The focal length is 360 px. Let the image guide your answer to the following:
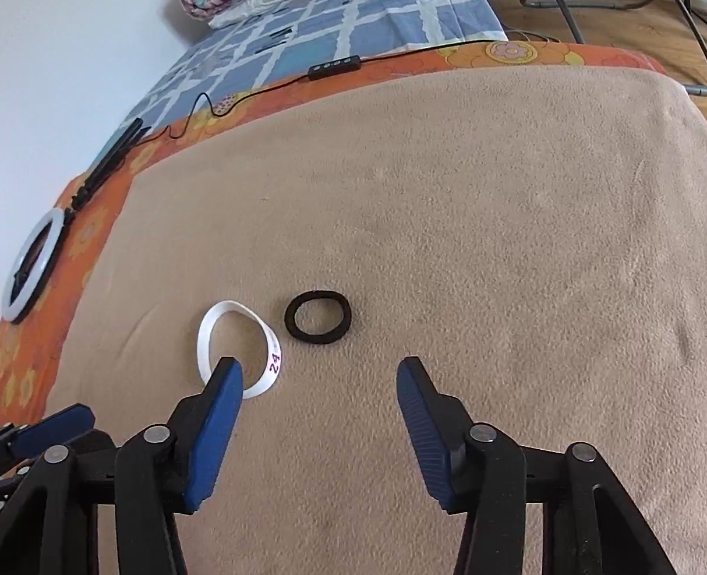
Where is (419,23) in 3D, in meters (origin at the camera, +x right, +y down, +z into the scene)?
(0.112, -0.403, 0.435)

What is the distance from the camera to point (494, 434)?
0.076m

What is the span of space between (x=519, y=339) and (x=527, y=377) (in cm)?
2.1

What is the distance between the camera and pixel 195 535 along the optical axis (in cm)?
16.7

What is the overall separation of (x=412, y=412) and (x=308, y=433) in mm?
103

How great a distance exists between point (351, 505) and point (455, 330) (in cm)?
10.6

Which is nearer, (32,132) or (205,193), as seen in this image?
(205,193)

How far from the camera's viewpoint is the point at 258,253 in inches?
10.21

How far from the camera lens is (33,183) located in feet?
1.883

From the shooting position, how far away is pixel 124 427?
22.4 centimetres

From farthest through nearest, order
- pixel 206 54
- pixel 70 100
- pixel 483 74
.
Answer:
pixel 206 54 > pixel 70 100 > pixel 483 74

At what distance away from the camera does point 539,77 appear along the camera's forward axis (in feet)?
0.804

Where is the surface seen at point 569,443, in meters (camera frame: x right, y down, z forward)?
(0.105, 0.075, 0.137)

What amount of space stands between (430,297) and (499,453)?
0.435 ft

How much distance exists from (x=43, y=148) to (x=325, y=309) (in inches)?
35.48

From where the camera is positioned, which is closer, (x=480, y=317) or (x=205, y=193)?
(x=480, y=317)

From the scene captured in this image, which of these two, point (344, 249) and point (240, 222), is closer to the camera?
point (344, 249)

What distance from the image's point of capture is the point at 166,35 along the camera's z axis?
2.963 ft

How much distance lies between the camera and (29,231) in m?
0.577

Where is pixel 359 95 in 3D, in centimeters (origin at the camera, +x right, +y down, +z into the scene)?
(0.9, -17.8, 30.1)

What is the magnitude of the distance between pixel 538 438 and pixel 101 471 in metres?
0.172

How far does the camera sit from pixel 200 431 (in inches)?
2.95

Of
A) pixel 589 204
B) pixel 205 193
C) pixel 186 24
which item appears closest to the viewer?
pixel 589 204
